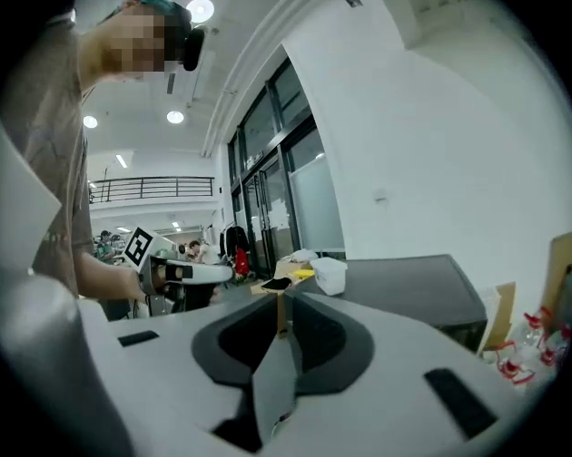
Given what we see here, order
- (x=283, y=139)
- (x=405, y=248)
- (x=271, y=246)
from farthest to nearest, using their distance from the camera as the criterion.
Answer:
(x=271, y=246), (x=283, y=139), (x=405, y=248)

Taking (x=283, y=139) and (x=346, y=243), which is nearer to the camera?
(x=346, y=243)

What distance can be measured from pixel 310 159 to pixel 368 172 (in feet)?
3.574

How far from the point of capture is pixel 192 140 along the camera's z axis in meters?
3.874

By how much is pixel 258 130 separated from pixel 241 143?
33.26 inches

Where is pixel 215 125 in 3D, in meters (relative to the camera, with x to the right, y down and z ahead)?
(-2.212, -3.243, 3.391)

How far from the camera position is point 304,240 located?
6.676 ft

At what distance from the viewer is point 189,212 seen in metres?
4.523

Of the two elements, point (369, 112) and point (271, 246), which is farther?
point (271, 246)

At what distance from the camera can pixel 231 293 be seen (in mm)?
2602

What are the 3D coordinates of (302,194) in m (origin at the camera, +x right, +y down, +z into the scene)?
(0.245, -0.497, 1.950)

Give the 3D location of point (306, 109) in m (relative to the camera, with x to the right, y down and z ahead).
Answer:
(0.292, -1.669, 1.534)

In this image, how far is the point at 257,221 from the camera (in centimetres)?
305.5

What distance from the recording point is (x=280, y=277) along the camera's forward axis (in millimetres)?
1667

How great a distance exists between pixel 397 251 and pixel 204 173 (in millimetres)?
5882

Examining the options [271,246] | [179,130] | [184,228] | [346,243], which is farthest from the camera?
[184,228]

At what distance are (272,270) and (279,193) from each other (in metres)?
1.522

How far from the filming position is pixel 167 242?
0.198 m

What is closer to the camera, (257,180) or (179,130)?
(257,180)

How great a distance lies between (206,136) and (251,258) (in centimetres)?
433.8

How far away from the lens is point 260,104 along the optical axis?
263.8 centimetres

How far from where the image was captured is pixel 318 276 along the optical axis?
46.3 centimetres

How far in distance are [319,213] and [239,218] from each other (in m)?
2.689
